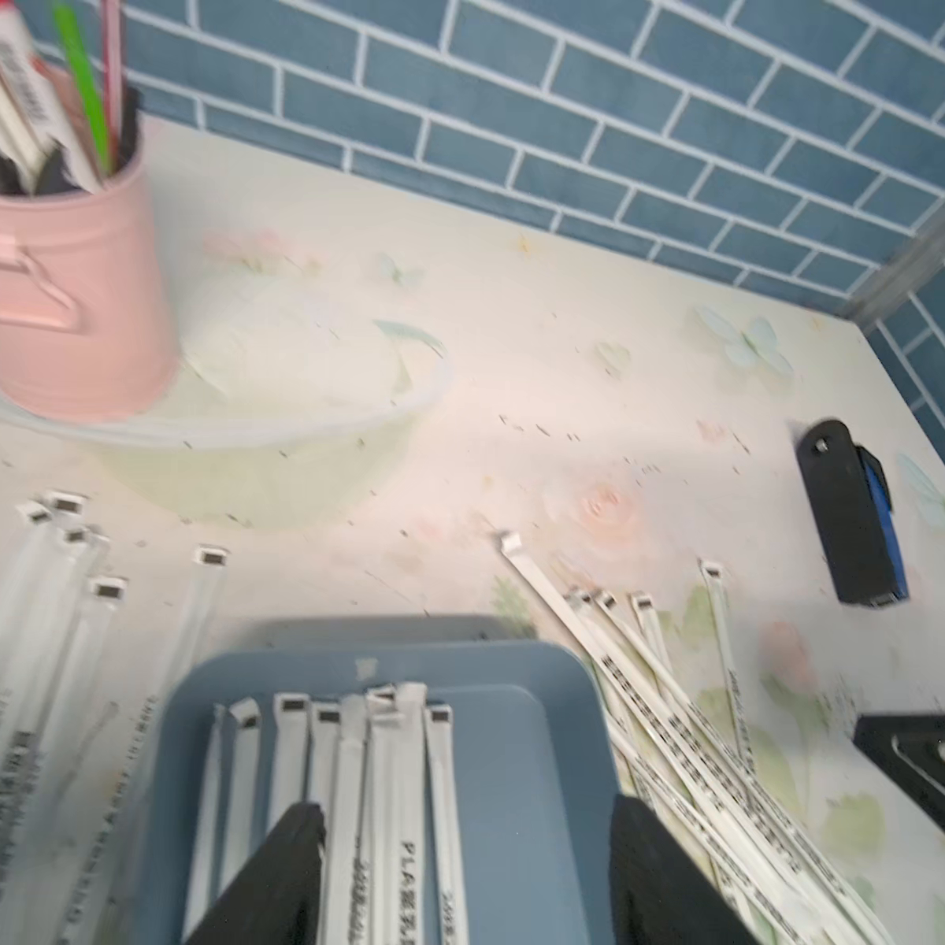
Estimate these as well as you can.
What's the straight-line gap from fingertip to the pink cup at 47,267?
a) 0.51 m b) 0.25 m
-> b)
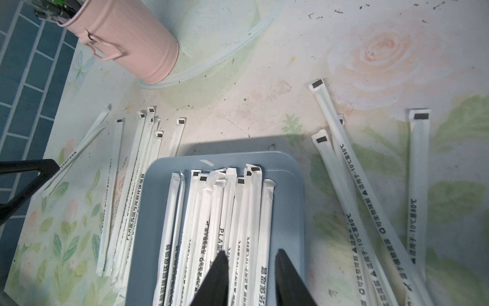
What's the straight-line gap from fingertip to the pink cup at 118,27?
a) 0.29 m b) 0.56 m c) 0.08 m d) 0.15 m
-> a)
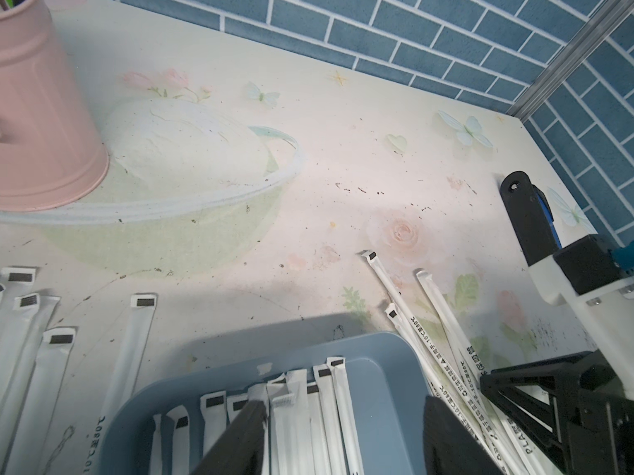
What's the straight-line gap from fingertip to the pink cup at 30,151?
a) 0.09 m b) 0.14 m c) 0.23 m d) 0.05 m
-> c)
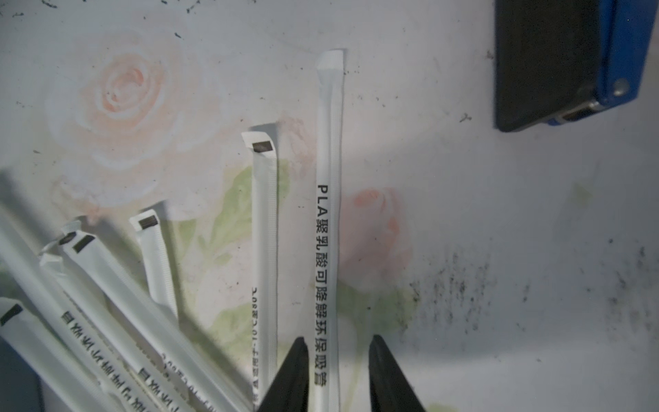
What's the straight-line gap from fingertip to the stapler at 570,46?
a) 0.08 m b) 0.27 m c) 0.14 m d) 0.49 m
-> c)
